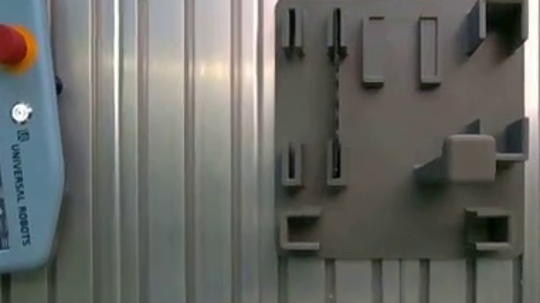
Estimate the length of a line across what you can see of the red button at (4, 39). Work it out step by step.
Real span ≈ 2.9 cm
Endpoints: (4, 24), (4, 64)
Apparent span = 64 - 24 = 40 px
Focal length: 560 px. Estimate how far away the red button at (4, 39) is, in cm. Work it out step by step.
Depth = focal length × real span / apparent span = 560 × 2.9 / 40 = 40.6 cm
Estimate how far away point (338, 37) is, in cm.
43.8
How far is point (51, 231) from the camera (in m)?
0.438
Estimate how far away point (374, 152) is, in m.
0.463
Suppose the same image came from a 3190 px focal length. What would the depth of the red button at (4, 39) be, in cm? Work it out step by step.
Depth = focal length × real span / apparent span = 3190 × 2.9 / 40 = 231.3 cm
